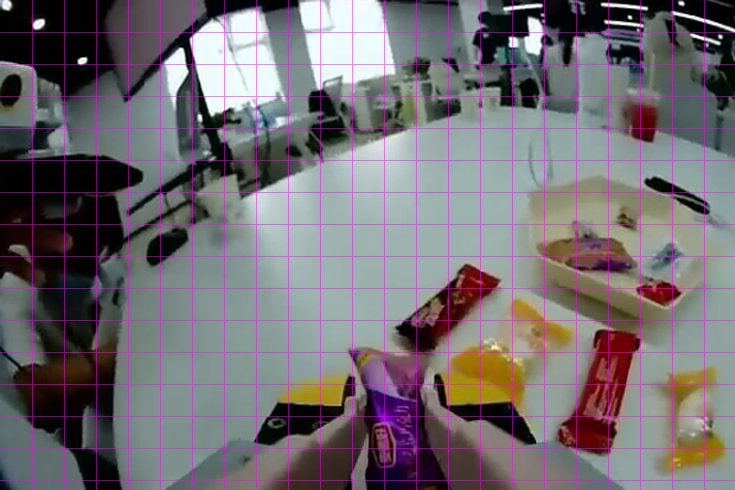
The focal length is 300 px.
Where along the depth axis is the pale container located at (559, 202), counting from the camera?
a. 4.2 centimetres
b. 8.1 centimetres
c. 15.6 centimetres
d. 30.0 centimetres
d. 30.0 centimetres
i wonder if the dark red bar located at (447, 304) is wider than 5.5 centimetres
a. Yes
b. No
b. No
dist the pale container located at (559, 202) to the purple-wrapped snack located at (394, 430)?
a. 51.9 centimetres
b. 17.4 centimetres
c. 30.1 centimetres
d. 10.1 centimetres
c. 30.1 centimetres
